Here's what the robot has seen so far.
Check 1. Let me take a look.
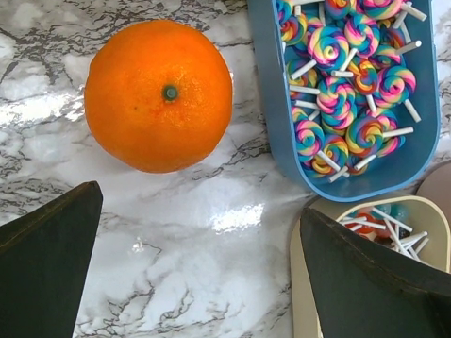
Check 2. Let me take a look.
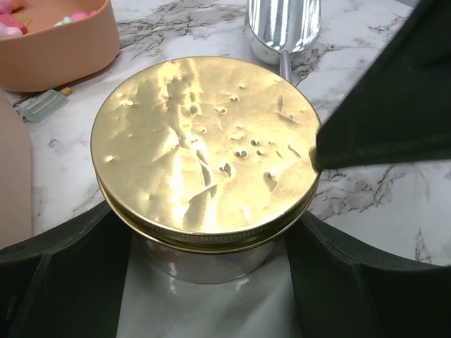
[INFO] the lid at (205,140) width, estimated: 7.2 centimeters
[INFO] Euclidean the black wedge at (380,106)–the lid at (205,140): 5.3 centimeters
